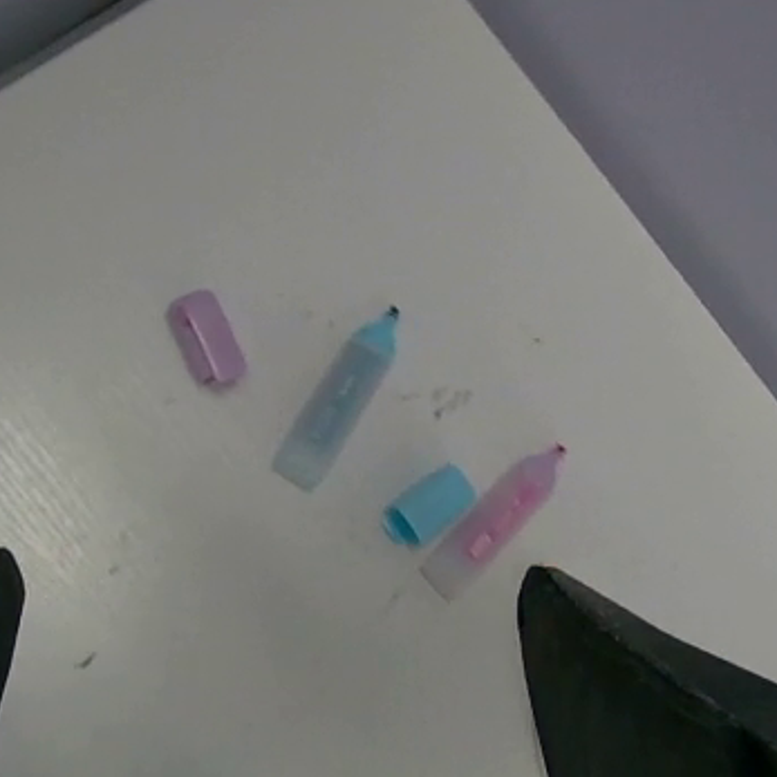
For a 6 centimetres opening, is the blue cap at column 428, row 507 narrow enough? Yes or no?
yes
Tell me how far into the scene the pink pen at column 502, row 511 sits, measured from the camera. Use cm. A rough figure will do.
44 centimetres
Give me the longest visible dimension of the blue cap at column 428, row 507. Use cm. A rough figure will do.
5 centimetres
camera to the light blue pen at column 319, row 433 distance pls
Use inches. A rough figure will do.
17 inches
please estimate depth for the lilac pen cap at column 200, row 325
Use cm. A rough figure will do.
40 centimetres
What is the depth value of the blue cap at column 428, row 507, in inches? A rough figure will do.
17 inches
